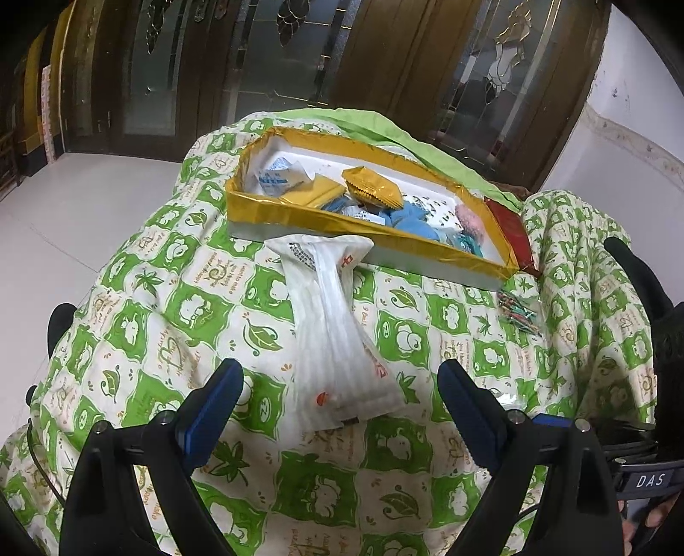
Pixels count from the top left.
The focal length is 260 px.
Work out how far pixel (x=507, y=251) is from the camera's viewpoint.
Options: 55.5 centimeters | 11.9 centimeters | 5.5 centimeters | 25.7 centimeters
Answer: 25.7 centimeters
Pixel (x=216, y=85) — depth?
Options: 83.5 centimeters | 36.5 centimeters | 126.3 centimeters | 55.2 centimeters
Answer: 83.5 centimeters
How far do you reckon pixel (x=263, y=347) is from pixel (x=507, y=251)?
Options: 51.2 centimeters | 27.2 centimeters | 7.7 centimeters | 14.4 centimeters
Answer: 27.2 centimeters
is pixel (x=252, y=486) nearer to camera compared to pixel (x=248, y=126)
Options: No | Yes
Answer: Yes
